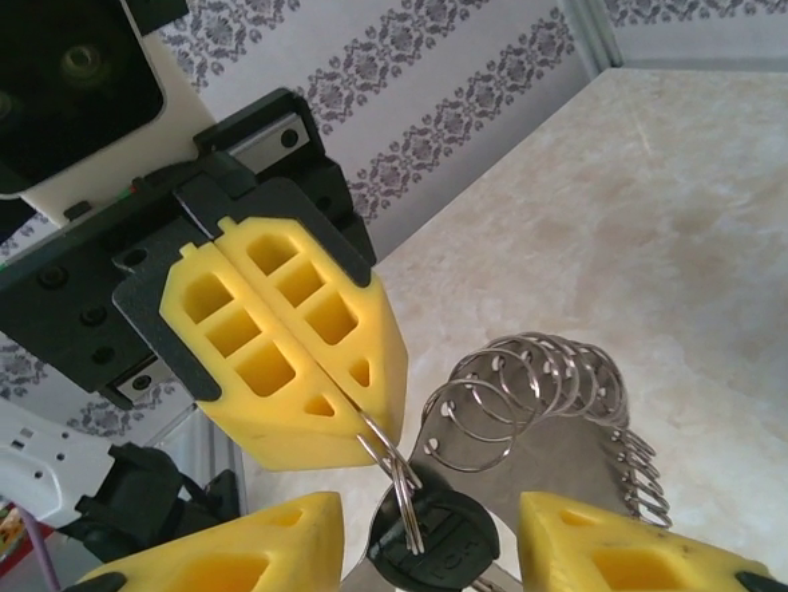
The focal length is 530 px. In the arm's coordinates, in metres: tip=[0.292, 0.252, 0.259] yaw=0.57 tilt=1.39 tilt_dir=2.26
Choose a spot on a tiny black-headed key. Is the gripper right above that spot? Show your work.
Tiny black-headed key: pixel (459, 531)
Going straight down, the gripper lands: below the image
Error right in the image ≈ -0.009 m
Error up in the image ≈ 0.014 m
Image right, in the arm's axes = (cos(yaw), sin(yaw)) = (cos(0.57), sin(0.57)) = (0.842, 0.540)
Image up, in the arm's axes = (-sin(yaw), cos(yaw)) = (-0.540, 0.842)
Move = error right × image right + error up × image up = -0.009 × (0.842, 0.540) + 0.014 × (-0.540, 0.842) = (-0.015, 0.007) m
New position = tip + move = (0.292, 0.252) + (-0.015, 0.007) = (0.277, 0.259) m
Distance to move = √((-0.015)² + 0.007²) = 0.017 m
Lined up (within 0.02 m)? 0.017 < 0.02, so yes
